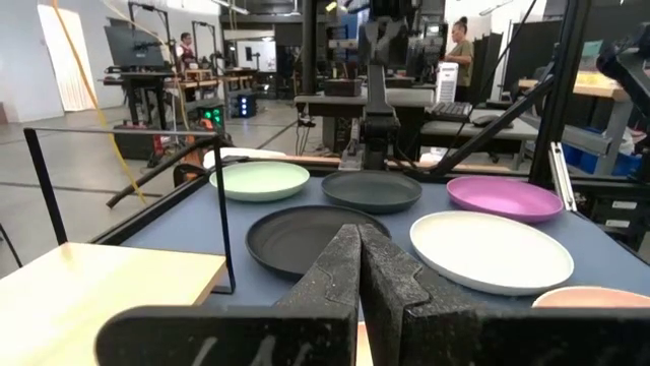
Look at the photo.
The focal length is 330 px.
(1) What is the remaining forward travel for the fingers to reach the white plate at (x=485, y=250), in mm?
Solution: 299 mm
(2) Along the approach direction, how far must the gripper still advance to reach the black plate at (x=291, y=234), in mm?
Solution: 336 mm
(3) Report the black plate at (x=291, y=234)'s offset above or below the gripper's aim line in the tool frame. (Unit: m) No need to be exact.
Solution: Down: 0.18 m
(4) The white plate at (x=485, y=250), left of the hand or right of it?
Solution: Right
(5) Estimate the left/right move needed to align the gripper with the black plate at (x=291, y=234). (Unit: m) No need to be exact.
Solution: Left: 0.06 m
